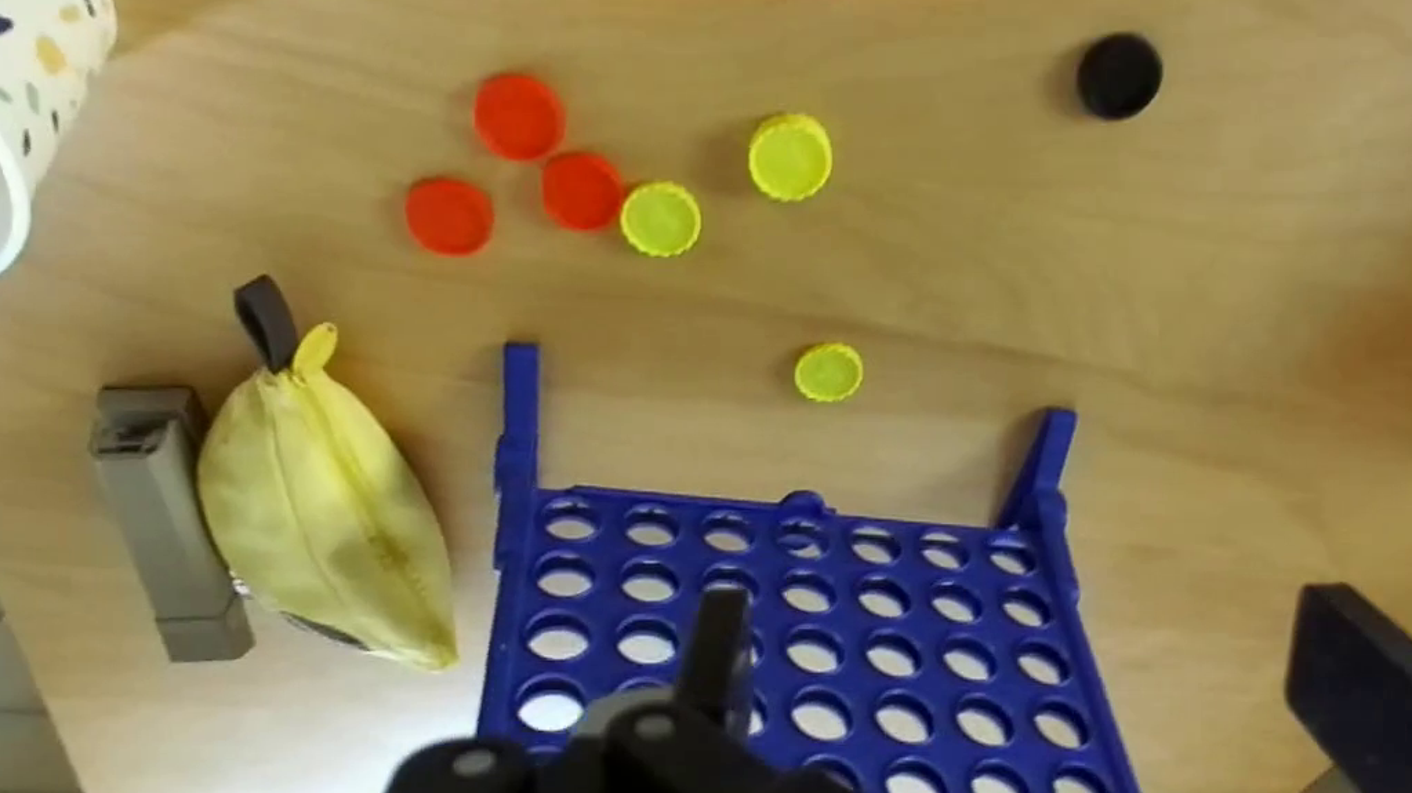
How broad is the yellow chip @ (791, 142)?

The yellow chip @ (791, 142) has a width of 0.032 meters.

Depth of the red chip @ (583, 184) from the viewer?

Along the camera's viewing axis, the red chip @ (583, 184) is 0.401 meters out.

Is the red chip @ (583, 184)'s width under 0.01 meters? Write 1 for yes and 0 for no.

0

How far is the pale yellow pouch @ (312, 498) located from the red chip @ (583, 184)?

The direct distance between the pale yellow pouch @ (312, 498) and the red chip @ (583, 184) works out to 0.189 meters.

